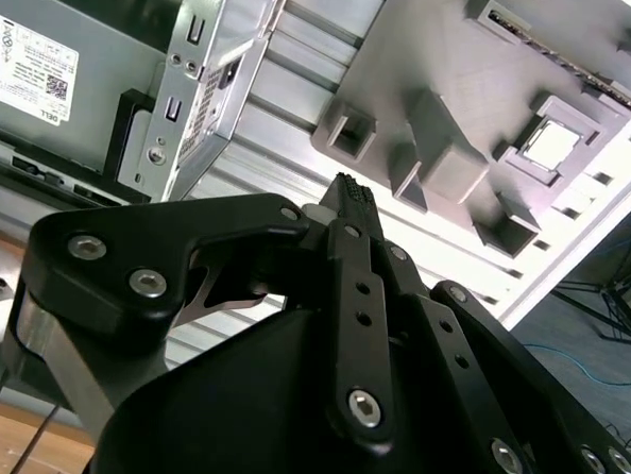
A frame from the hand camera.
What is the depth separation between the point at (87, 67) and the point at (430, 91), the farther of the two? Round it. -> Around 13 cm
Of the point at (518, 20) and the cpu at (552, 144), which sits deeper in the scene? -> The cpu at (552, 144)
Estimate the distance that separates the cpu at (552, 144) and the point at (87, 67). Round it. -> Around 33 cm
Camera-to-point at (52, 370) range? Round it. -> Around 8 cm
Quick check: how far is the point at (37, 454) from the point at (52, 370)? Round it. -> Around 109 cm
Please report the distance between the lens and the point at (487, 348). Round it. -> Around 10 cm
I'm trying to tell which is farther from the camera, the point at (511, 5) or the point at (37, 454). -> The point at (37, 454)
